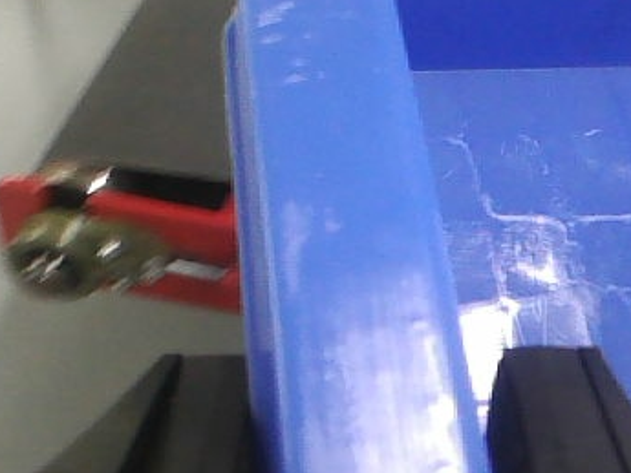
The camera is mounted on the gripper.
the point at x=209, y=388 camera distance (cm) = 10.2
the point at x=555, y=24 range from camera (cm) = 30.5
distance from camera to the point at x=463, y=386 (cm) = 9.8
the point at x=320, y=278 z distance from camera (cm) = 10.6
est. distance the point at x=209, y=388 to the point at x=304, y=461 (cm) = 1.5
